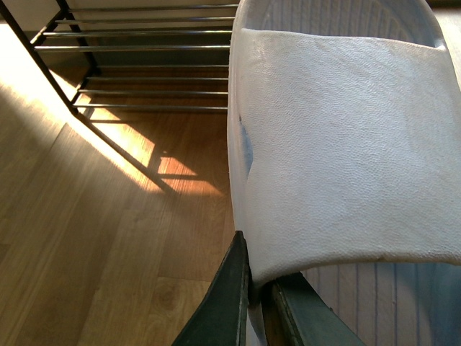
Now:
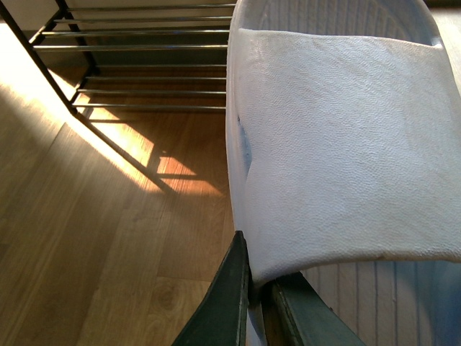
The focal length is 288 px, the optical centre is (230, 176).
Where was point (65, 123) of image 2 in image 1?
[66, 123]
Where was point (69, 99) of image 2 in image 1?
[70, 99]
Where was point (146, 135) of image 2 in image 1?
[147, 136]
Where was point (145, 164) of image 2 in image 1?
[145, 165]
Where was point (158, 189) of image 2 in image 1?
[158, 190]
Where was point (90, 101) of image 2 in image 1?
[91, 102]
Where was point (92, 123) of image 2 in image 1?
[93, 123]
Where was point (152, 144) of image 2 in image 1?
[153, 144]
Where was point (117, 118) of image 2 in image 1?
[118, 118]
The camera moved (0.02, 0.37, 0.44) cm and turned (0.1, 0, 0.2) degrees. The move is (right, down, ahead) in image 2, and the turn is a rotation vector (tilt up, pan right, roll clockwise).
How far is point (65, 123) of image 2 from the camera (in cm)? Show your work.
Match in image 1: (66, 123)
Lens distortion: small
Without the rotation = (66, 123) rotated by (-0.1, 0, -0.2) degrees = (66, 124)
Disparity in x = 66 - 65 = 1 px, too small to triangulate
Depth ≈ 79.9 cm
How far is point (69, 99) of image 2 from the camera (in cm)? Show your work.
Match in image 1: (70, 99)
Lens distortion: small
Without the rotation = (70, 99) rotated by (-0.1, 0, -0.2) degrees = (70, 100)
Disparity in x = 70 - 69 = 1 px, too small to triangulate
Depth ≈ 85.0 cm
